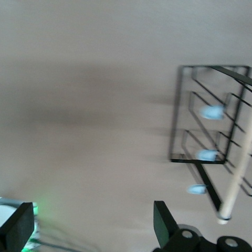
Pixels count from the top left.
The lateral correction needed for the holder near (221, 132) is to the right.
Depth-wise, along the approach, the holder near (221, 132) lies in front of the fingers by 29.6 centimeters.
